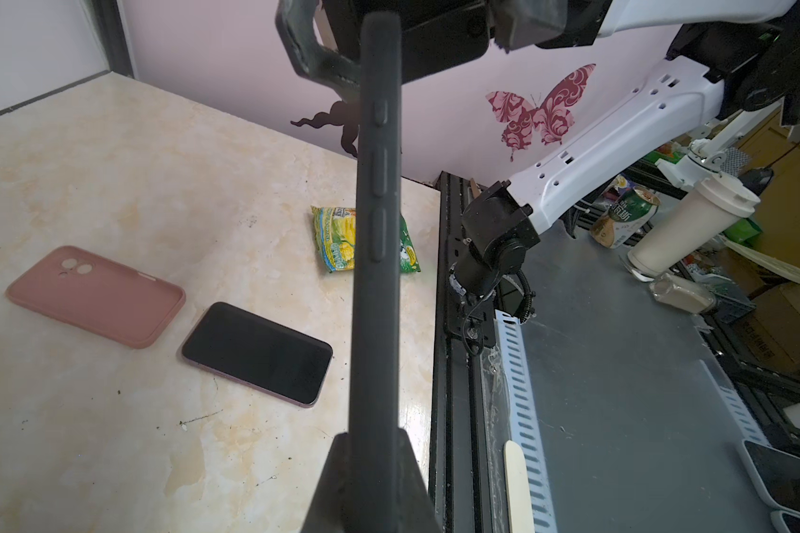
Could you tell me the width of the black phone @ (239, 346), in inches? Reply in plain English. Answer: I'd put it at 2.7 in.
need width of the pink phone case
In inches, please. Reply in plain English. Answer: Somewhere near 3.2 in.
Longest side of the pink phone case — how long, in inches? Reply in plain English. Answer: Looks like 6.2 in.
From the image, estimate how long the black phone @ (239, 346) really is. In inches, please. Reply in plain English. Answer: Best guess, 5.7 in.
